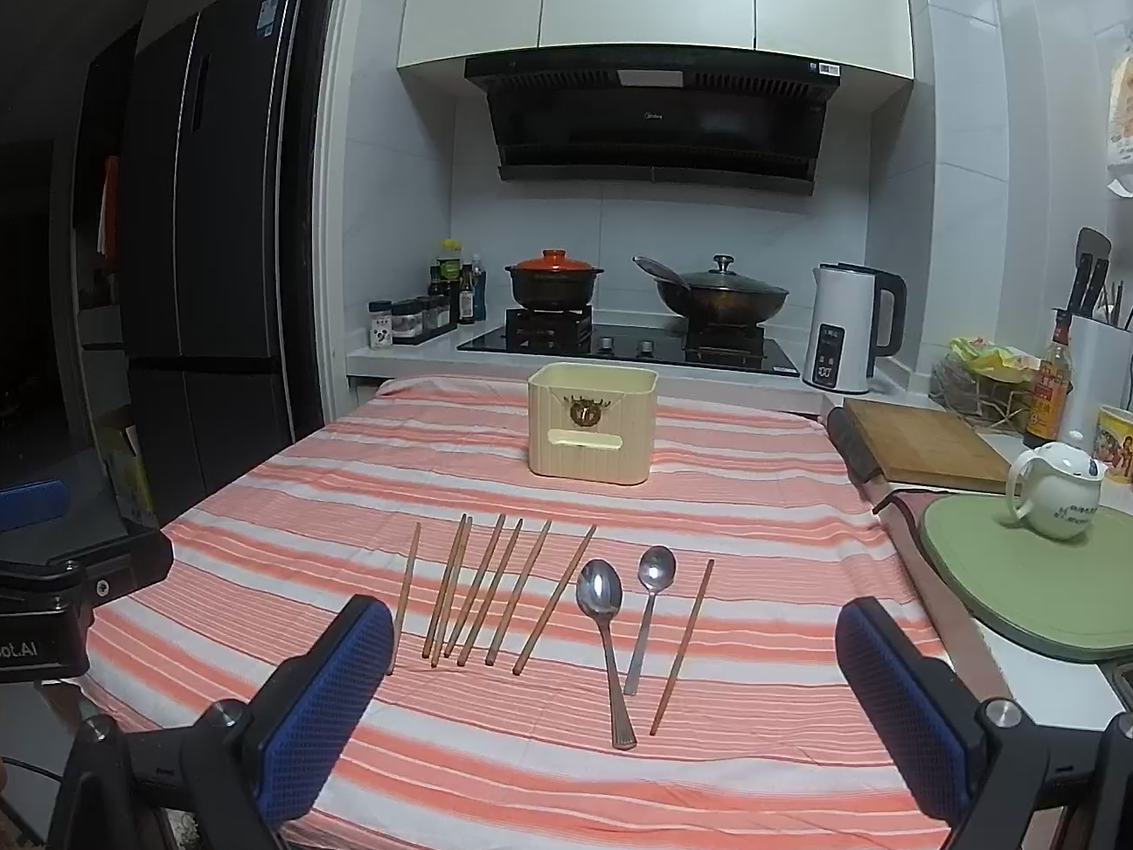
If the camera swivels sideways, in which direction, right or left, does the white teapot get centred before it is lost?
Right.
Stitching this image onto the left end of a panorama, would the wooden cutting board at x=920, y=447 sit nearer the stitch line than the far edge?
Yes.
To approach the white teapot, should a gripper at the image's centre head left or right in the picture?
Right.
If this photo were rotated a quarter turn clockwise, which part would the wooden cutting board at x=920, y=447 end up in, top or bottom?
Bottom.
